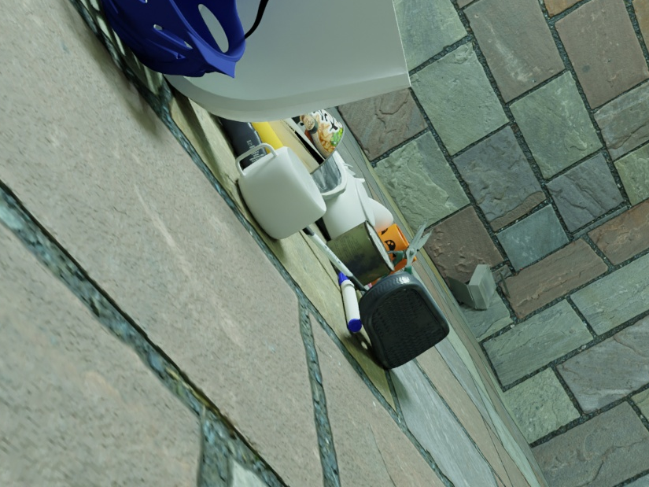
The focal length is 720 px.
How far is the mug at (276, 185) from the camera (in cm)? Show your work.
Opposite edges: (254, 147), (301, 230)
True size: about 10.9 cm
Apparent size = sqrt((301 - 254)^2 + (230 - 147)^2) = 95 px
Depth = focal length * true size / apparent size = 720 * 10.9 / 95 = 82.6 cm
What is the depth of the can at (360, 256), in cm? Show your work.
Opposite edges: (347, 230), (374, 282)
True size: about 9.0 cm
Apparent size = sqrt((374 - 347)^2 + (282 - 230)^2) = 59 px
Depth = focal length * true size / apparent size = 720 * 9.0 / 59 = 109.8 cm
